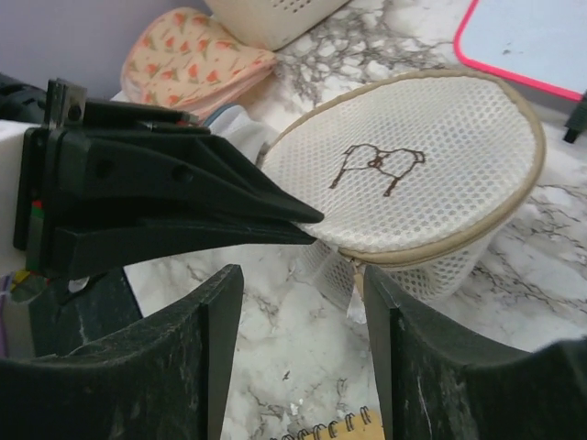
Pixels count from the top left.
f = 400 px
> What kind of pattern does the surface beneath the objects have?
It has a marble-like pattern of grey and brownish veins on a pale background.
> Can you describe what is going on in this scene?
Black gripper fingers reach in from the left and bottom edges over a pale, marbled surface. The left pair is at the rim of a white mesh container with a bra outline on it. Around it are a patterned fabric-like item, part of another pale container, a pink-edged board and the edge of a spiral-bound item.
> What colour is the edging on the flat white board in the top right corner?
Bright pink.
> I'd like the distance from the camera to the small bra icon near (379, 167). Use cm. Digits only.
23.1
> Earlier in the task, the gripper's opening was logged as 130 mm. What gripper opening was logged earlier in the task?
The logged gripper opening was 130 mm.
